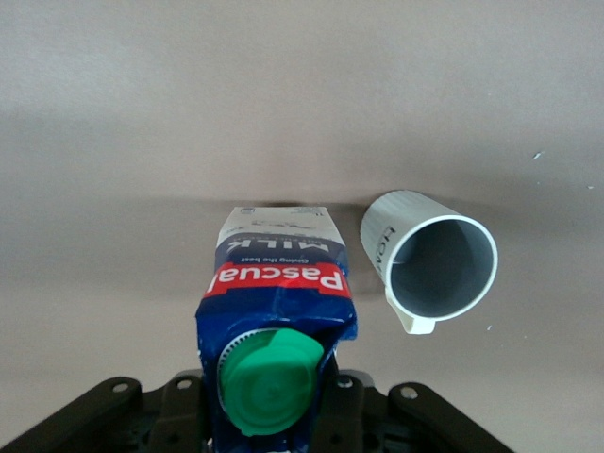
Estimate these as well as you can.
Along the viewing axis, the surface at (584, 325) lies beyond the surface at (356, 169) by 3.0 inches.
Along the viewing axis, the surface at (360, 348) lies beyond the surface at (506, 159) by 2.1 inches.
Along the viewing axis, the surface at (562, 377) lies beyond the surface at (330, 128) by 4.3 inches.
